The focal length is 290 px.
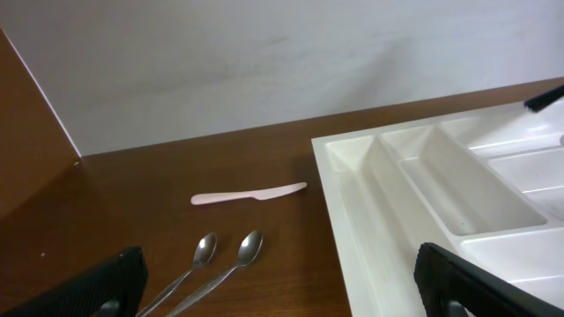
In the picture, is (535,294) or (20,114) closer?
(535,294)

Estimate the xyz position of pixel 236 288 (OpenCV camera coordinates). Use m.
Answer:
(-0.047, 0.129, 0.286)

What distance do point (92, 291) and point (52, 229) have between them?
19.37 inches

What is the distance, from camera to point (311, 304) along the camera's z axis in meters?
0.257

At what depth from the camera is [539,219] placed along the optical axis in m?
0.235

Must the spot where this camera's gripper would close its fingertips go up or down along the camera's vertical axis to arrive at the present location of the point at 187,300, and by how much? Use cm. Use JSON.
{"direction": "down", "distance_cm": 10.8}

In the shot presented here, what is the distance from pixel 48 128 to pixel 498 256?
806 millimetres

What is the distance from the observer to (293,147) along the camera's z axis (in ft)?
1.711

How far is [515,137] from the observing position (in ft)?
1.329

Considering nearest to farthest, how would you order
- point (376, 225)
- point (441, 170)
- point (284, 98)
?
point (376, 225) < point (441, 170) < point (284, 98)

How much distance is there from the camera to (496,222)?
283mm

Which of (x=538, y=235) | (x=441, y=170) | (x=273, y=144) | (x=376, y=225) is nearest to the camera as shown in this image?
(x=538, y=235)

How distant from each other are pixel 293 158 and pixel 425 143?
0.668ft

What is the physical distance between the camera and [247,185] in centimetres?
44.4

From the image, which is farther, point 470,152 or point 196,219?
point 196,219

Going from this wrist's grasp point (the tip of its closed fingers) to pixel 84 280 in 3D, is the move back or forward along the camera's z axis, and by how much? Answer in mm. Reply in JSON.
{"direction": "back", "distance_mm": 27}

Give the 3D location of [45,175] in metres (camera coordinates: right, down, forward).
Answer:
(-0.502, 0.035, 0.597)

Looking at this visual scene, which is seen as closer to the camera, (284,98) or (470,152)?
(470,152)

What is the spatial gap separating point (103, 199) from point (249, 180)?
26.4 centimetres

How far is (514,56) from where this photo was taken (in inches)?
21.50

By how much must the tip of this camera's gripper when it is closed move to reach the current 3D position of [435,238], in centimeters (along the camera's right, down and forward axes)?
(13.5, 3.6, 15.5)

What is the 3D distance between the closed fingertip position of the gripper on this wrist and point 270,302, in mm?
199

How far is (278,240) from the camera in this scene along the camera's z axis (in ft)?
1.088

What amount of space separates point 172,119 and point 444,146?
0.534 meters

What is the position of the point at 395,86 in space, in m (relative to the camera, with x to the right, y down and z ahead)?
(0.230, -0.149, 0.585)

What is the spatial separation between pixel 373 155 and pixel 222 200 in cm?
22.7

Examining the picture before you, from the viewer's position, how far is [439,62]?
0.557 m
